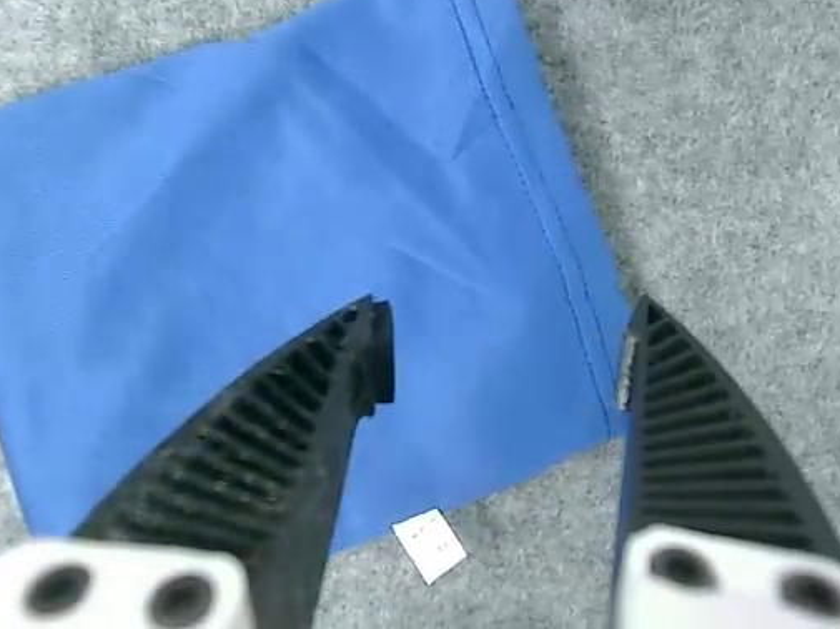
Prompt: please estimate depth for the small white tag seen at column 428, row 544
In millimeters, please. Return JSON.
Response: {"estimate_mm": 220}

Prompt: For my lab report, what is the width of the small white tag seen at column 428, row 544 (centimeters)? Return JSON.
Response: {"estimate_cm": 1.5}

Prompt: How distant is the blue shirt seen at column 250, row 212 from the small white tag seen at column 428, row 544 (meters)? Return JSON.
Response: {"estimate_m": 0.109}

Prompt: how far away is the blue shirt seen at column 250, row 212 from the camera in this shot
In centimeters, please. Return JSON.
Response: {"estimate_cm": 21.4}

